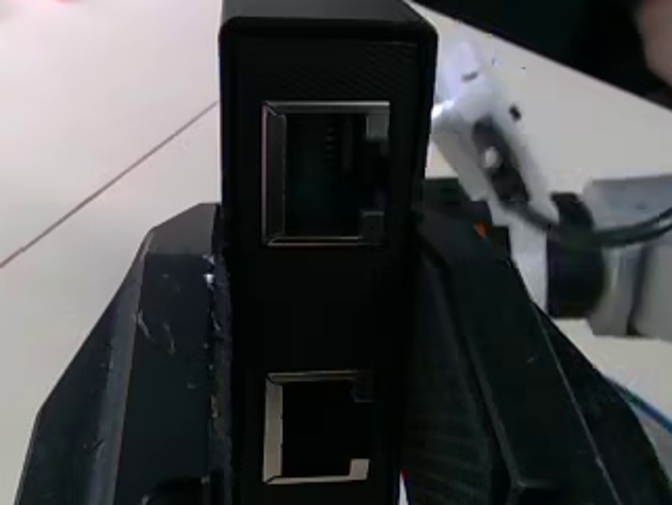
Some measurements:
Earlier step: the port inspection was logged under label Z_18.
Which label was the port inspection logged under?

Label Z_18

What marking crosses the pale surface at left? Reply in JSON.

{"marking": "thin dark diagonal line"}

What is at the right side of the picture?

It is a blurry white and black piece of robotic equipment with a dark cable.

In this picture, how far from the camera is the box at (325, 231) (cm)? Leave out the unit.

8.1

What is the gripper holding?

It is holding a black box-shaped device with square metal-edged ports.

How far is it from the point at (59, 441) over to the box at (325, 231) (cm)? Leave out the unit.

3.2

